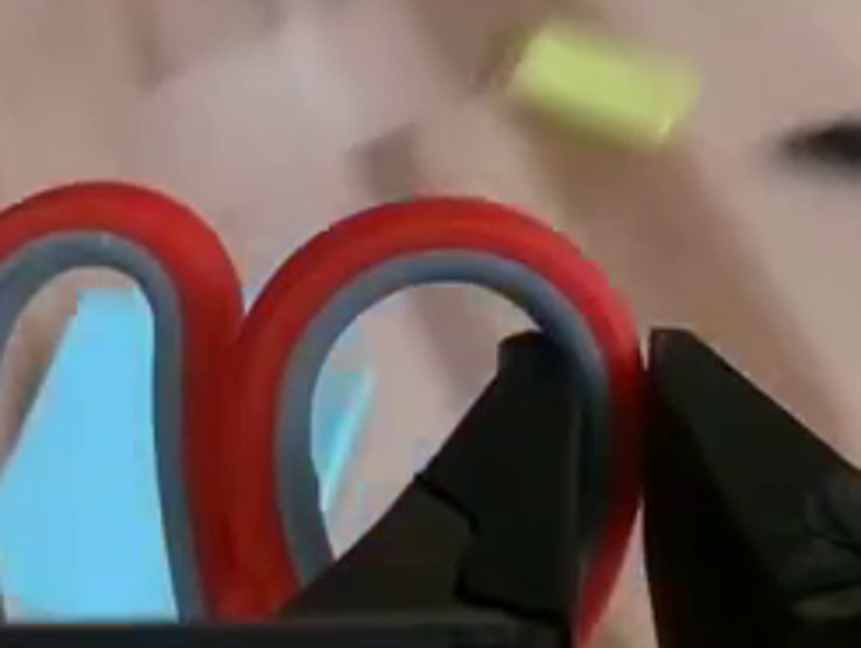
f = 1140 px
Question: If a cord tied at the lens exactly reached the tiny yellow block seen at (621, 89), would it be too short for the scissors seen at (239, 359)?
Answer: No

Question: Would the scissors seen at (239, 359) survive a crop that discards the left half of the image?
Answer: No

Question: If the scissors seen at (239, 359) were nudged slightly to the left in the image, would the gap between it and the tiny yellow block seen at (621, 89) in the photo shrink?
Answer: No

Question: If a flash went off at the camera, which object would its light reach last, the scissors seen at (239, 359) or the tiny yellow block seen at (621, 89)?
Answer: The tiny yellow block

Question: Of the two sideways gaps around the tiny yellow block seen at (621, 89), is the gap to the left border the smaller one?
Answer: No

